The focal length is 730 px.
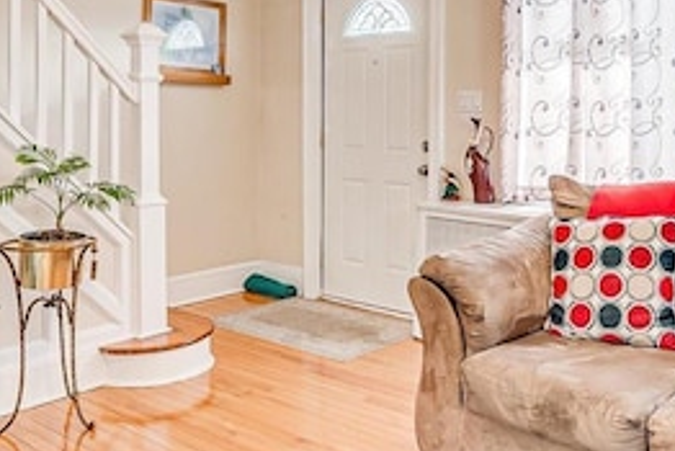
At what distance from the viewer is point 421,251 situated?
12.6 feet

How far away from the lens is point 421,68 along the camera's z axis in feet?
13.4

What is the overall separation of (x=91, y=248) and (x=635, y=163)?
2.28 metres

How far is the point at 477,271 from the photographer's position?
2.30 m

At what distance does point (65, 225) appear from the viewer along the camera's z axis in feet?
10.9

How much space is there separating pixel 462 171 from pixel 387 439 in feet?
5.31

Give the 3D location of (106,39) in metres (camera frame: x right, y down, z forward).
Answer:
(-1.27, -1.06, 4.17)

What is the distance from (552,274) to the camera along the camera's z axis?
8.10 feet

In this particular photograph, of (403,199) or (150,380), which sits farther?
(403,199)

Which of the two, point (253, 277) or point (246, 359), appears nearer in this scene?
point (246, 359)

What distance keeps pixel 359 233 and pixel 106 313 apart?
1611 millimetres

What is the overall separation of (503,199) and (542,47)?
80 cm

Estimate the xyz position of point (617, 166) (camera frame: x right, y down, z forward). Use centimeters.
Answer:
(129, -27, 320)

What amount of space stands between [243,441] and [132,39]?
1.85 m

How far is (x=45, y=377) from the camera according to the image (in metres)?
3.28

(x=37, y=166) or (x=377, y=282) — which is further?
(x=377, y=282)

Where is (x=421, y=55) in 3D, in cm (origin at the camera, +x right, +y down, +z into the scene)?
(49, -99, 406)

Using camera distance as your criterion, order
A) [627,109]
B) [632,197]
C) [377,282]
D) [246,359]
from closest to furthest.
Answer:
1. [632,197]
2. [627,109]
3. [246,359]
4. [377,282]

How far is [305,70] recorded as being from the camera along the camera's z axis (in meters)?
4.64

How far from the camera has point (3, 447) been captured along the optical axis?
113 inches

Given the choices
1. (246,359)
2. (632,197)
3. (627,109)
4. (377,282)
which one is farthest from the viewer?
(377,282)

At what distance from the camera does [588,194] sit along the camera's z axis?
8.63 feet

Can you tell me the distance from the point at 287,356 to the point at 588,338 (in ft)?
5.81
